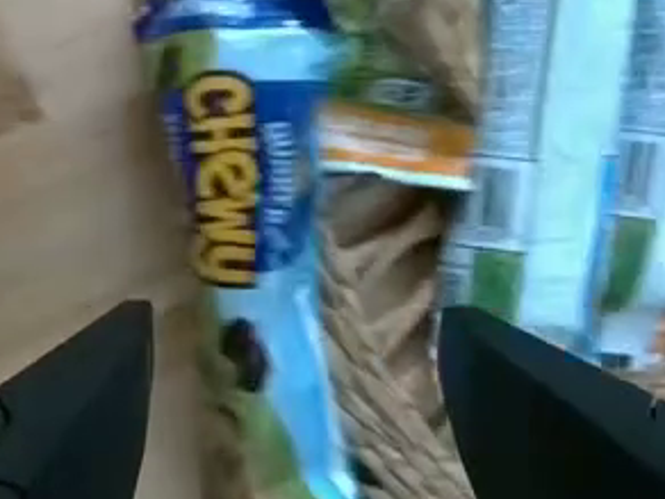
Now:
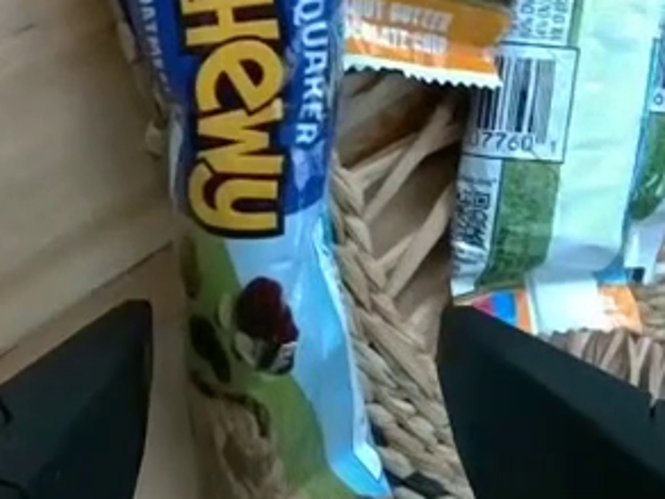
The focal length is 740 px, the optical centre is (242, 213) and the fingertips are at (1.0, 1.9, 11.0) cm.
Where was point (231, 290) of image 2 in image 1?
[218, 326]
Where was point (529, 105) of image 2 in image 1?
[496, 206]
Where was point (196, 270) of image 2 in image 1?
[199, 313]
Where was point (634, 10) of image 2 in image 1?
[586, 131]
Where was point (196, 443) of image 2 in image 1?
[201, 472]
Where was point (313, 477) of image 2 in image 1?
[283, 482]
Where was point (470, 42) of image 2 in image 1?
[439, 153]
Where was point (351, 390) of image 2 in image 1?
[327, 422]
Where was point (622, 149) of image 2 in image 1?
[580, 245]
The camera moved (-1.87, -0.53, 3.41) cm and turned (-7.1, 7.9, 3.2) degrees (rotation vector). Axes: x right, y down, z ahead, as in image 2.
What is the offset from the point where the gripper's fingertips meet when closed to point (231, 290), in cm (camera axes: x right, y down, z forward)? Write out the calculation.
Match in image 1: (218, 326)
Lens distortion: small
With the camera's turn undone = (218, 326) rotated by (7.1, -7.9, -3.2) degrees = (119, 238)
Parallax in x = 119 - 231 = -112 px
Pixels from centre = 119 - 242 = -123 px
Depth = (focal length × move right - pixels from centre × move ahead) / parallax = (740 × (-1.87) - (-123) × 3.41) / (-112) = (-1383.8 - (-419.43)) / (-112) = -964.37 / (-112) = 8.6 cm
Right of the camera = (x - centre x) × depth / focal length = (231 - 242) × 8.6 / 740 = -0.1 cm
Down from the camera = (y - centre y) × depth / focal length = (290 - 213) × 8.6 / 740 = 0.9 cm
From the fingertips = (right, down, depth) - fingertips = (-0.1, 0.9, 8.6) - (1.0, 1.9, 11.0) = (-1.1, -1.0, -2.4) cm
Is that point where the fingertips would close? maybe
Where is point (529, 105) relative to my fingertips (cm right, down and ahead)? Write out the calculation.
Match in image 1: (496, 206)
Lens distortion: small
With the camera's turn undone = (496, 206) rotated by (7.1, -7.9, -3.2) degrees = (385, 105)
Parallax in x = 385 - 529 = -144 px
Pixels from centre = 385 - 242 = 143 px
Depth = (focal length × move right - pixels from centre × move ahead) / parallax = (740 × (-1.87) - 143 × 3.41) / (-144) = (-1383.8 - 487.63) / (-144) = -1871.43 / (-144) = 13.0 cm
Right of the camera = (x - centre x) × depth / focal length = (529 - 242) × 13.0 / 740 = 5.0 cm
Down from the camera = (y - centre y) × depth / focal length = (105 - 213) × 13.0 / 740 = -1.9 cm
From the fingertips = (right, down, depth) - fingertips = (5.0, -1.9, 13.0) - (1.0, 1.9, 11.0) = (4.0, -3.8, 2.0) cm
Is that point where the fingertips would close? no
